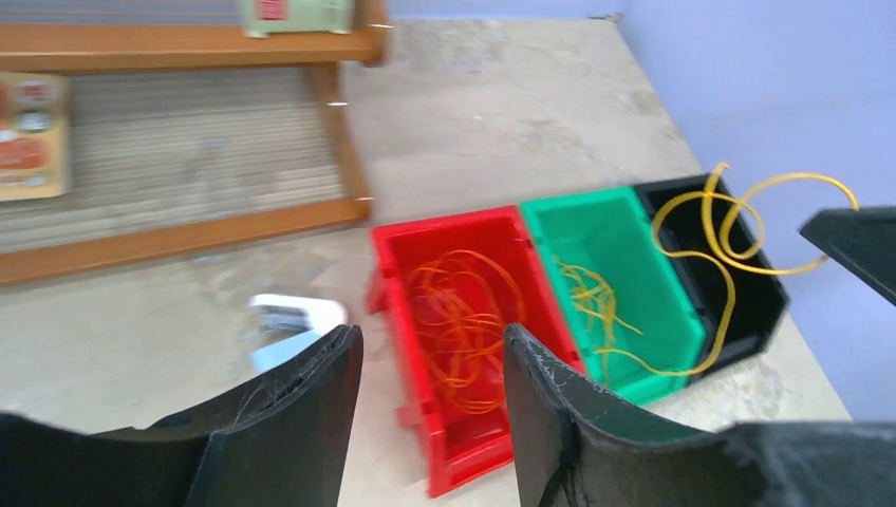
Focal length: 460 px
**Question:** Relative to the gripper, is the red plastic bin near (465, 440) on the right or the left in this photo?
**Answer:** Right.

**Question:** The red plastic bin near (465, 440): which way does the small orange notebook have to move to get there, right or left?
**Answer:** Right.

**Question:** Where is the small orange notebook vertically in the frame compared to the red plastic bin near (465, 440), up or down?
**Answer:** Up.

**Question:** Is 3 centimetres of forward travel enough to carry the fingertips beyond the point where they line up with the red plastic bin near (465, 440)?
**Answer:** No.

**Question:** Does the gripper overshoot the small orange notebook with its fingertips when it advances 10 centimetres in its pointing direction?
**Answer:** No.

